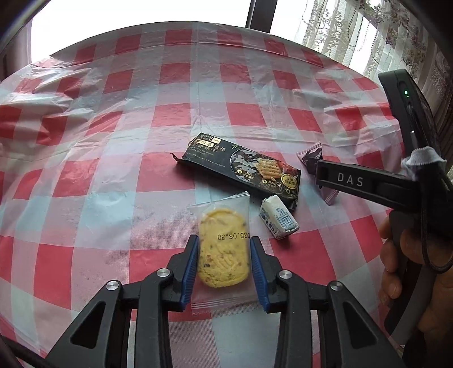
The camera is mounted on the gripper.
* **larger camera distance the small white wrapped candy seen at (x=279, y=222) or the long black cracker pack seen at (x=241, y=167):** The long black cracker pack.
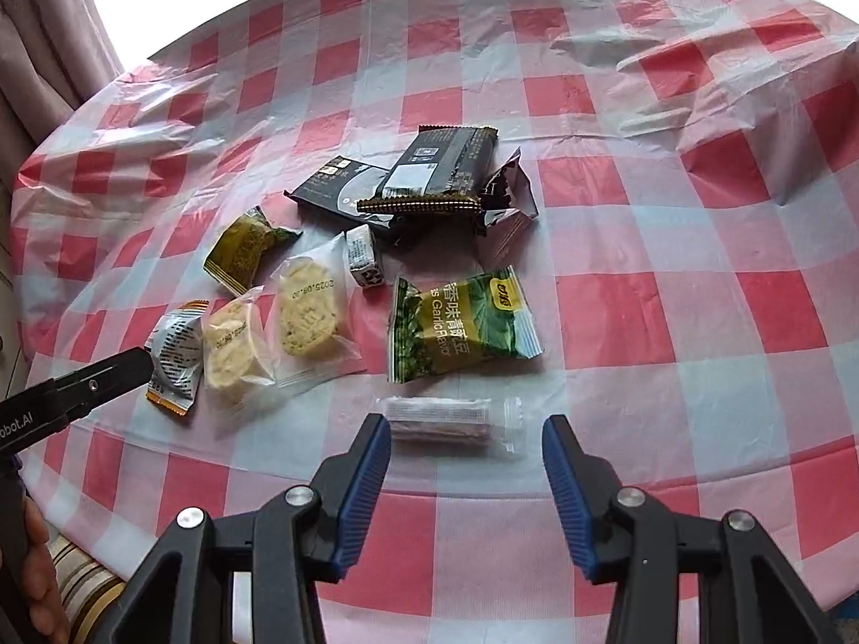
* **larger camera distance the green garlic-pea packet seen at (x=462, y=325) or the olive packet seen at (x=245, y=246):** The olive packet.
